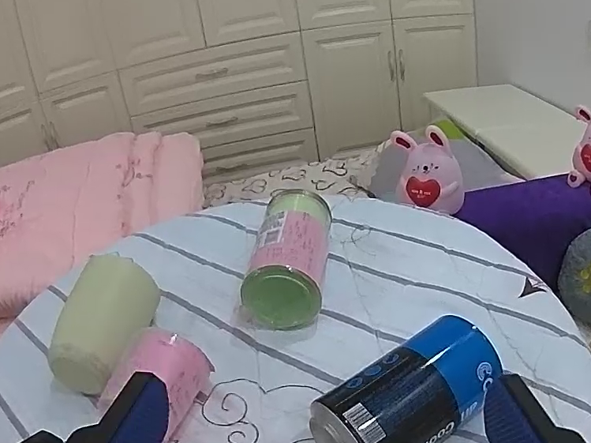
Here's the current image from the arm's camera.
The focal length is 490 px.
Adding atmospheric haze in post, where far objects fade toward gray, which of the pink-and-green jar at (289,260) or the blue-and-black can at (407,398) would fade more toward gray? the pink-and-green jar
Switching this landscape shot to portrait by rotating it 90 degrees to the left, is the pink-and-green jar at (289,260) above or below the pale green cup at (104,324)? above
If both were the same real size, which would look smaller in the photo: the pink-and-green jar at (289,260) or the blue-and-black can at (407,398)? the pink-and-green jar
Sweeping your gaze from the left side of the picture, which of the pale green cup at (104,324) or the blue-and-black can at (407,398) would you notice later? the blue-and-black can
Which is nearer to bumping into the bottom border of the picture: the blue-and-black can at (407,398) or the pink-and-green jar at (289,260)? the blue-and-black can
